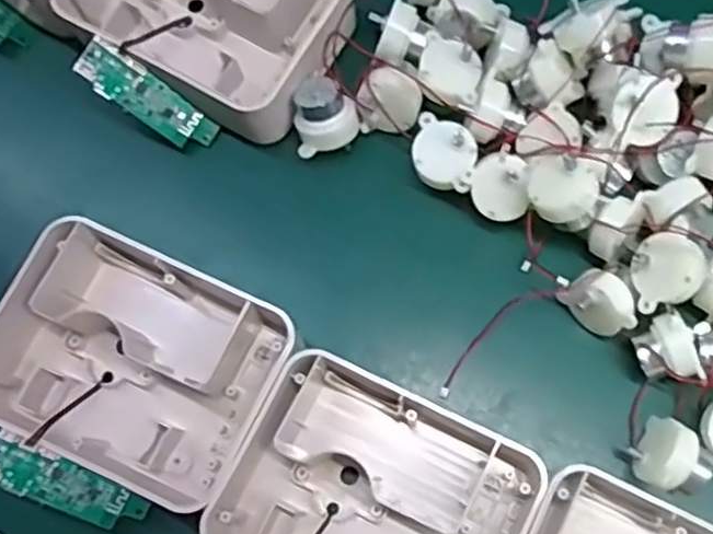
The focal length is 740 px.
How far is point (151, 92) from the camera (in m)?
0.38
